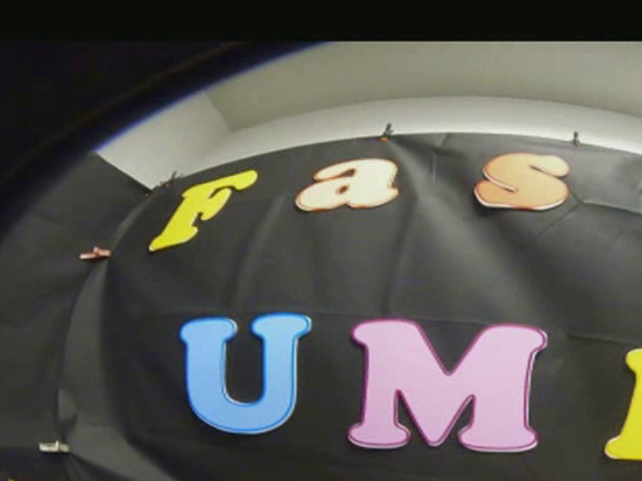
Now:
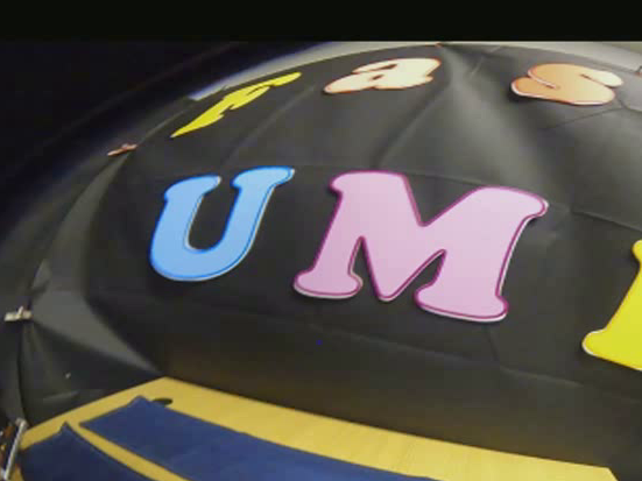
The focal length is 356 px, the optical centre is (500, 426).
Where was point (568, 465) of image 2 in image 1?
out of view
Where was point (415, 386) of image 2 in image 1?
out of view
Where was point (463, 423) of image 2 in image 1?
out of view
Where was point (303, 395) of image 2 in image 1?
out of view
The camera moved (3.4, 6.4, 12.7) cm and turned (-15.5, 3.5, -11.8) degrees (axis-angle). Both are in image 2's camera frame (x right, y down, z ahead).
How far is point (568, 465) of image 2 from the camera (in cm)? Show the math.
Match in image 1: out of view, so can't triangulate
Estimated depth ~ 74.1 cm
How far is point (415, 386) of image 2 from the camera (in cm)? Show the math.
Match in image 1: out of view, so can't triangulate
Estimated depth ~ 62.8 cm
